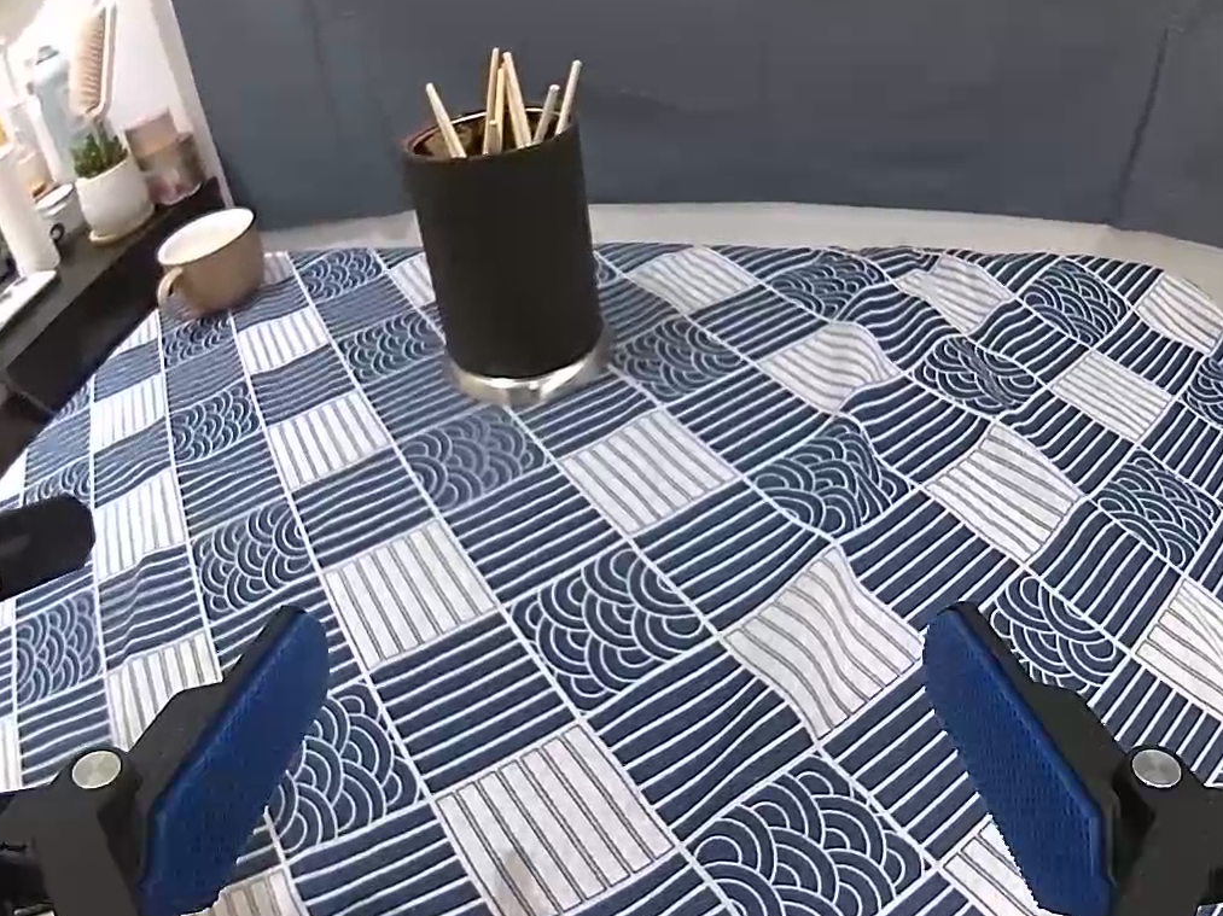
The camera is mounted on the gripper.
- If only the right half of the picture were blacked out, would the tan mug be mostly blacked out too?
A) yes B) no
- B
- Where would you grab the tan mug, its left or right side, to pull it out toward the nearest side edge of the image?
A) left B) right
- A
